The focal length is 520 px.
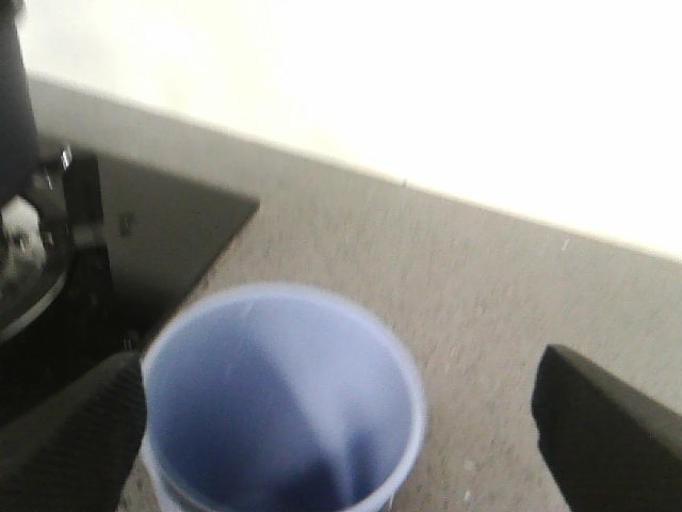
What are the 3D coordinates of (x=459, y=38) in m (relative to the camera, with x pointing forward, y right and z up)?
(0.417, 0.091, 0.163)

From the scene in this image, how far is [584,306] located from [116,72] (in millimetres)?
461

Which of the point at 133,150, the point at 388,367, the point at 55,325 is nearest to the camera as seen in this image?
the point at 388,367

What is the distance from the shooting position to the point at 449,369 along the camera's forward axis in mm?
309

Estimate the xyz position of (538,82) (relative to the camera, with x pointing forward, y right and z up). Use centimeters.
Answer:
(41.9, 15.4, 12.9)

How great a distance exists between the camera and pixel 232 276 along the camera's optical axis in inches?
13.62

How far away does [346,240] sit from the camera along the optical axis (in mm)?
399

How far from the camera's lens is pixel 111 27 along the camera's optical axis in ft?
1.569

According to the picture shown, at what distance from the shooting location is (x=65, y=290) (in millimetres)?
303

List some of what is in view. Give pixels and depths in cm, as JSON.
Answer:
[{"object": "pale blue cup", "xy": [283, 396], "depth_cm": 21.2}]

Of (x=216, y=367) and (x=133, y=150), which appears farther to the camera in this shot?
(x=133, y=150)

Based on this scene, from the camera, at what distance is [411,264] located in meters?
0.388

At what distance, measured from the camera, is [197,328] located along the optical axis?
17.7cm

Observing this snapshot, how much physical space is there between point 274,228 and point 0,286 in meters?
0.176

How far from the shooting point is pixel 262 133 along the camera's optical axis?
0.499 meters

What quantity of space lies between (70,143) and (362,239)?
25.9cm

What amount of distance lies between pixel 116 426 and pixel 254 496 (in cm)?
14.1

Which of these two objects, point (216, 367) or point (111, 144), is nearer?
point (216, 367)
